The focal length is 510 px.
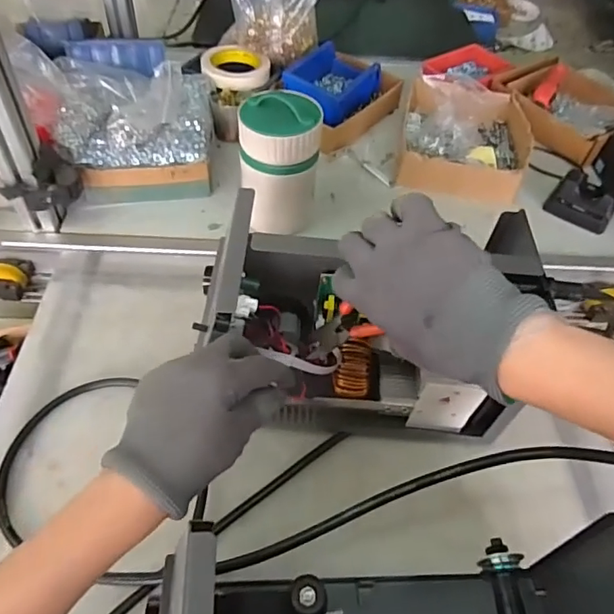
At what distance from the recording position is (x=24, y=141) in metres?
0.539

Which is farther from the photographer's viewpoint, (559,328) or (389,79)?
(389,79)

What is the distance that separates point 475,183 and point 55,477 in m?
0.619

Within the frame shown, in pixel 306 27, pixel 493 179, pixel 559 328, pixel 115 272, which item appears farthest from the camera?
pixel 306 27

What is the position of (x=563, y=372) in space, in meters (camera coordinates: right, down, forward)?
(0.131, 0.033, 0.266)

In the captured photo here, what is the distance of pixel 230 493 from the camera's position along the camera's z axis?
463 millimetres

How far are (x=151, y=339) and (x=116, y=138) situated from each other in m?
0.268

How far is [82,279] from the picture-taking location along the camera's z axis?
60.3 cm

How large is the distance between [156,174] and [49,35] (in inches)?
15.52

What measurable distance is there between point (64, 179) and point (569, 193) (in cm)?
66.6

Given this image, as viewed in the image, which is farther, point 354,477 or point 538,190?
point 538,190

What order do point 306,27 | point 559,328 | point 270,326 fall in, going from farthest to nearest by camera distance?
point 306,27 > point 270,326 > point 559,328

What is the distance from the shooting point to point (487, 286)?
0.296m

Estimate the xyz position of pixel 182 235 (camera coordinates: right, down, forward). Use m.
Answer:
(-0.164, -0.096, 0.669)

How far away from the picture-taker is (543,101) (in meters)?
0.832

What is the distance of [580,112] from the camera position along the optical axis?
855mm

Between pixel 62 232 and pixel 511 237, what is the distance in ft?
1.718

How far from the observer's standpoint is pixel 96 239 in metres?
0.640

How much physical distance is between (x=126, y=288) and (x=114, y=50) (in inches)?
15.70

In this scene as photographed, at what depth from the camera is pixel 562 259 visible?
2.317ft

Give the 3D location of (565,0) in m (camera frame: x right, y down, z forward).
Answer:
(0.756, -0.898, 1.448)

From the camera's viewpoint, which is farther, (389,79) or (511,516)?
(389,79)

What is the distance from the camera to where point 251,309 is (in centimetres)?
38.8
